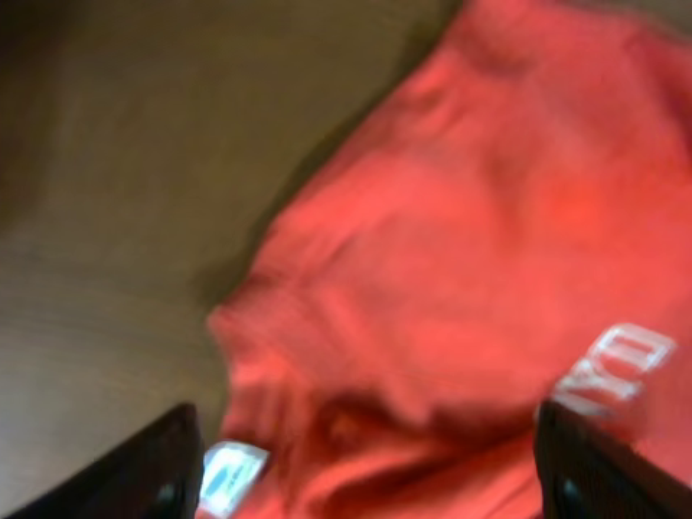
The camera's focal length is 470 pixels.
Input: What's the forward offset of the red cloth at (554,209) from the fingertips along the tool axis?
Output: 6.4 in
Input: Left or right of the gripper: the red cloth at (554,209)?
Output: right
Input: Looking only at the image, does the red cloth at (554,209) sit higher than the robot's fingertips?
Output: yes
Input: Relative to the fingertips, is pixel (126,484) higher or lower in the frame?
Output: lower
